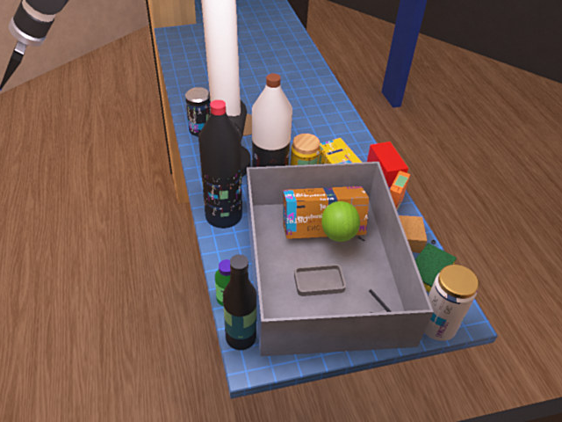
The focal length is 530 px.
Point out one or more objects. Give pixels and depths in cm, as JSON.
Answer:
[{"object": "block", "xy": [387, 160], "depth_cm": 131.4}, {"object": "jar", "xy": [450, 301], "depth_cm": 93.9}, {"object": "sponge", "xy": [432, 264], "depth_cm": 113.2}, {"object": "bottle", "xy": [240, 306], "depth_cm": 89.5}]

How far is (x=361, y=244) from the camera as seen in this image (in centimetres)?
119.1

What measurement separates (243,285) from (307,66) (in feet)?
3.41

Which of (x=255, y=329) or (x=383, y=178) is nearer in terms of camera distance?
(x=255, y=329)

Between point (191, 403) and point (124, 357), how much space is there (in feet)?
1.05

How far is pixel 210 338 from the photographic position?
6.614 ft

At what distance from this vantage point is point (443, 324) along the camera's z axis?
3.247 feet

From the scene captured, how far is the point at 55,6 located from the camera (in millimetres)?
1041

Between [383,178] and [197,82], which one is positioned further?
[197,82]

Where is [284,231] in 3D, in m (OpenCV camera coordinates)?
(0.007, 0.047, 1.208)

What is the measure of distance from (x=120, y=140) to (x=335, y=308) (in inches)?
82.82

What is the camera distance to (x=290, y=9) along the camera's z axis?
2.00m

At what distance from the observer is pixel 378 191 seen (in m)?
1.21

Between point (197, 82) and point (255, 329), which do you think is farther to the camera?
point (197, 82)

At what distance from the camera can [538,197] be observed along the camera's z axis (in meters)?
2.65

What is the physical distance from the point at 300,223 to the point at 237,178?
0.557 ft

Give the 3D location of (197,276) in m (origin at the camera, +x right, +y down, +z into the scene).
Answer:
(-0.356, 0.278, 2.219)

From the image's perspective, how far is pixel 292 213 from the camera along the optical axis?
113.8cm
